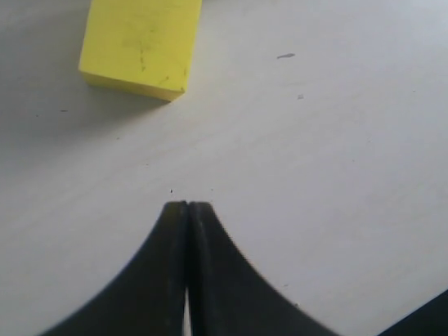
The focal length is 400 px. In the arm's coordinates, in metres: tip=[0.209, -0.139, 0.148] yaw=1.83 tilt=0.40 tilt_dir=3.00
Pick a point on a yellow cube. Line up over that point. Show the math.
Yellow cube: at (141, 33)
Spot straight below the gripper: (151, 170)
Offset right in the image ≈ -0.011 m
Offset up in the image ≈ 0.085 m
Image right, in the arm's axes = (cos(yaw), sin(yaw)) = (cos(1.83), sin(1.83)) = (-0.256, 0.967)
Image up, in the arm's axes = (-sin(yaw), cos(yaw)) = (-0.967, -0.256)
Move = offset right * image right + offset up * image up = -0.011 * (-0.256, 0.967) + 0.085 * (-0.967, -0.256) = (-0.079, -0.032) m
Goal = tip + move = (0.209, -0.139) + (-0.079, -0.032) = (0.130, -0.171) m
Length of the move = sqrt((-0.079)^2 + (-0.032)^2) = 0.085 m
Lined up before moving (within 0.02 m)? 0.085 >= 0.02, so no
